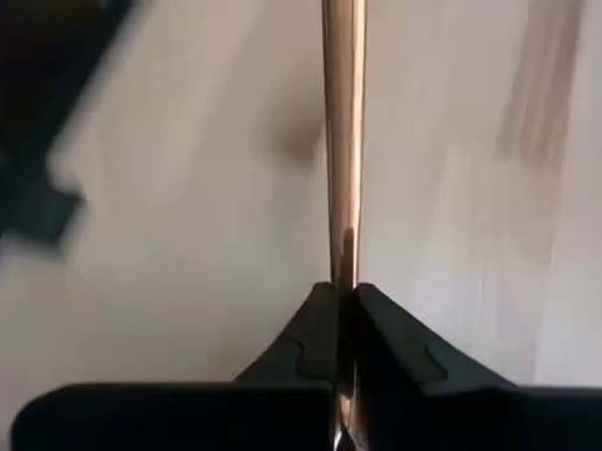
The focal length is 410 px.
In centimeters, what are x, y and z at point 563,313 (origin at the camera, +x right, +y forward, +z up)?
(9.1, 13.6, -3.1)

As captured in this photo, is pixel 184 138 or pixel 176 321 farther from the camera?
pixel 184 138

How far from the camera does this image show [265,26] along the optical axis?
0.170 m

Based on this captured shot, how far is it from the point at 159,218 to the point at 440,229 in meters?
0.101

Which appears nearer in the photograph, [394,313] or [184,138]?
[394,313]

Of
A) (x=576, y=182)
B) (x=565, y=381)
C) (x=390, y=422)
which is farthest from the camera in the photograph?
(x=576, y=182)

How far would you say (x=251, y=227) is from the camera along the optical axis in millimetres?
144

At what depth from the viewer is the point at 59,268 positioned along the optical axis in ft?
0.456

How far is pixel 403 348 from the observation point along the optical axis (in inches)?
2.71

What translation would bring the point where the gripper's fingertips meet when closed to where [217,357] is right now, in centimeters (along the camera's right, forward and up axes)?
(-4.0, 2.2, -2.4)

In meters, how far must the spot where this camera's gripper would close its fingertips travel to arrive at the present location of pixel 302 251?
0.037

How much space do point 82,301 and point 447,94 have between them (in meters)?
0.156

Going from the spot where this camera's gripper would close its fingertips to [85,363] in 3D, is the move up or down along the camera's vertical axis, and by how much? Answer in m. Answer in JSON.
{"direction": "down", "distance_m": 0.025}

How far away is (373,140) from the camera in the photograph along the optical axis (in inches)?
6.10

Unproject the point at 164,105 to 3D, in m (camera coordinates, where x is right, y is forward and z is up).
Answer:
(-0.053, 0.159, 0.047)

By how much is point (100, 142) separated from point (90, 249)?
0.138 feet

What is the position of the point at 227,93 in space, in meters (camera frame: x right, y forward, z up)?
(-0.029, 0.161, 0.052)

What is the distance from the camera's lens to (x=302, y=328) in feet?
0.252

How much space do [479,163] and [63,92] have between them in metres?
0.164

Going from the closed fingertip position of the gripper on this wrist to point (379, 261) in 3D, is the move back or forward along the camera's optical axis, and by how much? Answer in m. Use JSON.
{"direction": "forward", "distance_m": 0.032}

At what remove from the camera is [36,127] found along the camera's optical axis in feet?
0.507

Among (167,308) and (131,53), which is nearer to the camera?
(167,308)

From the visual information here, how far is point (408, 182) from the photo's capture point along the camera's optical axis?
150 mm

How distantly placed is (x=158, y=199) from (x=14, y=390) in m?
0.075

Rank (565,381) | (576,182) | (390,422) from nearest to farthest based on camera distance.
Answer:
(390,422) < (565,381) < (576,182)

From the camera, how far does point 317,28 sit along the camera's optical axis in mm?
170

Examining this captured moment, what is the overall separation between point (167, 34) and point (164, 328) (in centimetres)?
11.9
